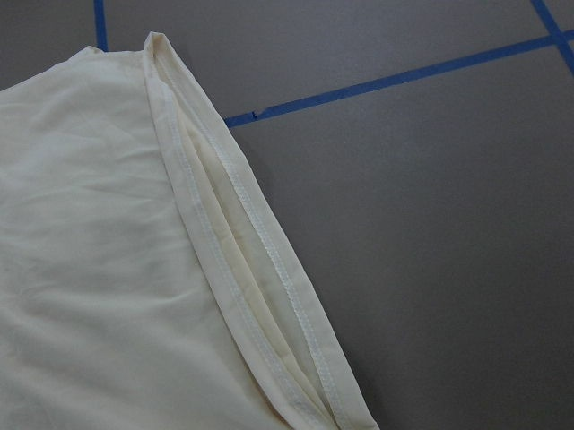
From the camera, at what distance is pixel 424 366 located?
0.277 metres

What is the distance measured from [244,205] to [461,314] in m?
0.176

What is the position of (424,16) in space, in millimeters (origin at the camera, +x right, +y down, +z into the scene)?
(123, -178, 374)

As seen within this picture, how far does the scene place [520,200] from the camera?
308 mm

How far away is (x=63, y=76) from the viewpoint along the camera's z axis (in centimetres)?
38.8

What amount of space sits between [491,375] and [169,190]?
10.57 inches

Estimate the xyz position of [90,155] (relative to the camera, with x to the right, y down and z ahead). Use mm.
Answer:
(-166, -49, 347)

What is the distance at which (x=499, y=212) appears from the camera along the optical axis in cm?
30.7

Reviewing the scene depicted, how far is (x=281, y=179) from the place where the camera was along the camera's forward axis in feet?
1.095

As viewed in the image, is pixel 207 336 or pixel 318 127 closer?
pixel 207 336

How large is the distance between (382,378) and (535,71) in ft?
0.912

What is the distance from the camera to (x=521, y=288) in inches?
11.31

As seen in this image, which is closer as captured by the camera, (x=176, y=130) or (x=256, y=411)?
(x=256, y=411)

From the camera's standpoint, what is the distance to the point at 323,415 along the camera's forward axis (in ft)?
0.885

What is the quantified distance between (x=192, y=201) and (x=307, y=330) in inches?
5.22

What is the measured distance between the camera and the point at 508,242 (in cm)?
29.9

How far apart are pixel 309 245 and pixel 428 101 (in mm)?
157

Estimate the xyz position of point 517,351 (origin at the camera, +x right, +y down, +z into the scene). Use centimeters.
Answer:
(15.2, 9.2, 27.4)

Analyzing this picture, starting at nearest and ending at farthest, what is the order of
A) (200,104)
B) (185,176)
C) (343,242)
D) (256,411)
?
(256,411) < (343,242) < (185,176) < (200,104)

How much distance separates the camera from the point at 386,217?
0.314 m

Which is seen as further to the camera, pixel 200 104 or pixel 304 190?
pixel 200 104

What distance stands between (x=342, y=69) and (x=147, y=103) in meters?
0.175

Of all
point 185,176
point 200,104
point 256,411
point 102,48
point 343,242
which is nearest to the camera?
point 256,411
